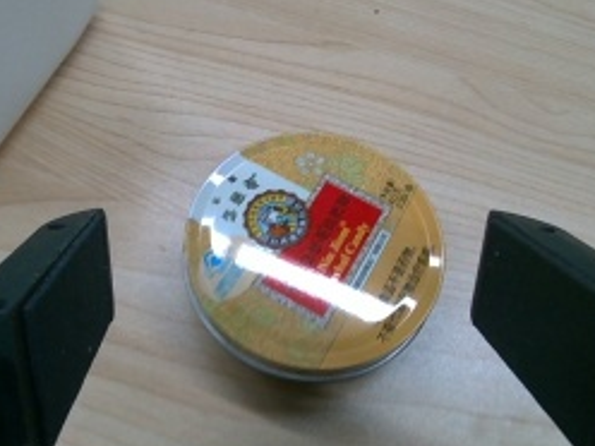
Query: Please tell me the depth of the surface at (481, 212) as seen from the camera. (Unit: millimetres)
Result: 177
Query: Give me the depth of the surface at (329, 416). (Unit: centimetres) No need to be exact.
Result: 14
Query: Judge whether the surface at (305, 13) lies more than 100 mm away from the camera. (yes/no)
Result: yes
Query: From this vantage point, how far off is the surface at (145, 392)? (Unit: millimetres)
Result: 140
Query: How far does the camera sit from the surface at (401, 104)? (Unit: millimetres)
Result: 195
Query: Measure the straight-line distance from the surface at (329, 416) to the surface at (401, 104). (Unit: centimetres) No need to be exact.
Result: 11
